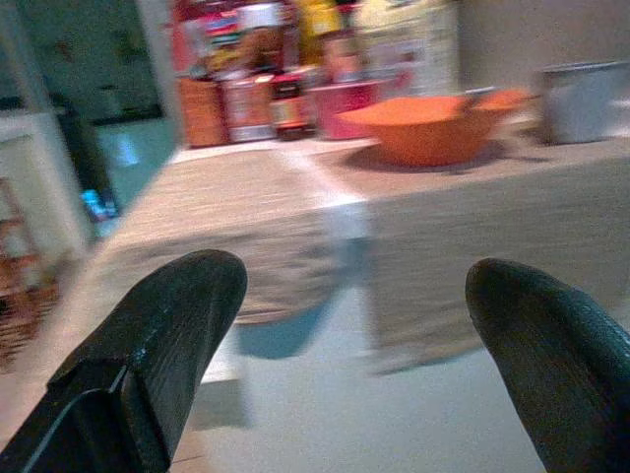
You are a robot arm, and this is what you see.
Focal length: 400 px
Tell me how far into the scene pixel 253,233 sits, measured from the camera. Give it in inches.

Roughly 13.3 in

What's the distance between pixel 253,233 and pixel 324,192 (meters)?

Roughly 0.085 m

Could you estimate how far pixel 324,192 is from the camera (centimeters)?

Roughly 38.2 cm

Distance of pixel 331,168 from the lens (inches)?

Roughly 18.4 in

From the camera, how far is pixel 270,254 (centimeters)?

Roughly 34.4 cm

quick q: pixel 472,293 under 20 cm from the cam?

Yes

